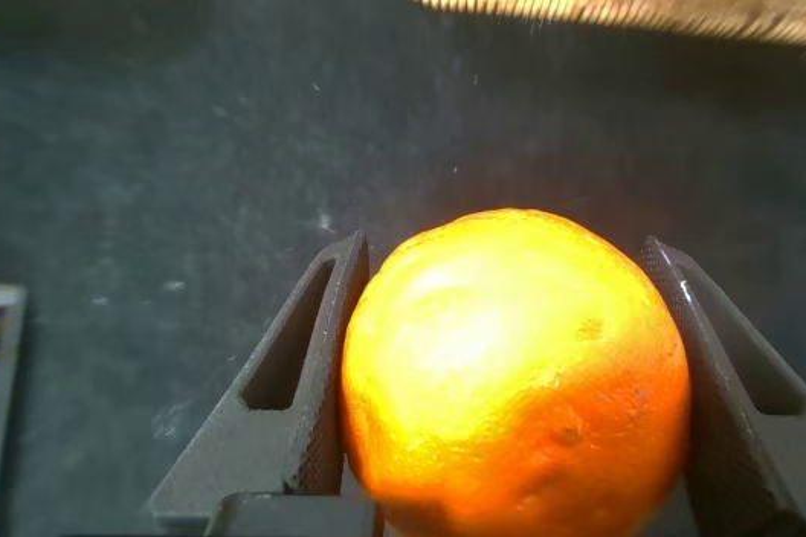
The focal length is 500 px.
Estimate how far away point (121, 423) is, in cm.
16.1
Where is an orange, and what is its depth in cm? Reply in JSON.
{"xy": [518, 373], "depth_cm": 7.7}
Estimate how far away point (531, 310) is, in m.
0.08
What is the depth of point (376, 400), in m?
0.08
